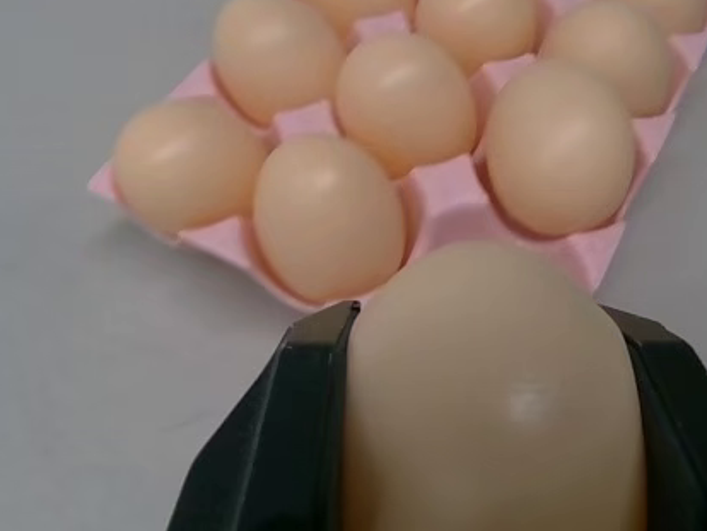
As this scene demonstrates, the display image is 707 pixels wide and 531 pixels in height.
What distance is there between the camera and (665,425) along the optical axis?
0.066 m

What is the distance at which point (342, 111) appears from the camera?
0.185 metres

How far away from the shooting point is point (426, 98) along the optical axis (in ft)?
0.588

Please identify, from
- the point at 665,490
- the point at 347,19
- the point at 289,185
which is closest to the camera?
the point at 665,490

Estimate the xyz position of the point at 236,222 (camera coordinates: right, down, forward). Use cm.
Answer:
(-2.9, -1.0, 17.1)

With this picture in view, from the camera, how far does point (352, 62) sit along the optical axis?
18.4 cm

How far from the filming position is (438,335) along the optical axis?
0.075 meters

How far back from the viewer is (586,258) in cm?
16.3

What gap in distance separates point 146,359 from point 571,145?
12.3cm

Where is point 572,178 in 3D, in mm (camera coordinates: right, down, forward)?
(54, -21, 162)

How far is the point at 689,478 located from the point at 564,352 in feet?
0.059

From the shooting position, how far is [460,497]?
0.067 m

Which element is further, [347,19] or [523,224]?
[347,19]

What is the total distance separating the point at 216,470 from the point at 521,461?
30mm

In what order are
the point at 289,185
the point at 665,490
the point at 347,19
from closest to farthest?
the point at 665,490 → the point at 289,185 → the point at 347,19

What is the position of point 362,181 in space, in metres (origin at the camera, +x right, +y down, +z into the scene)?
(0.002, -0.020, 0.165)

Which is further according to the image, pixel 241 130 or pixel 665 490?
pixel 241 130

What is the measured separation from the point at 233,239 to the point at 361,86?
5.3cm

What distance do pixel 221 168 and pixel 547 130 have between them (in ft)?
0.269

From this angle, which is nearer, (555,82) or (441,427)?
(441,427)

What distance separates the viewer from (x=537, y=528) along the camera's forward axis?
6.6cm

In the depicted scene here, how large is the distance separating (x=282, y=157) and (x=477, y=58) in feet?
0.239

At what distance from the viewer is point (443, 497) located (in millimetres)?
67
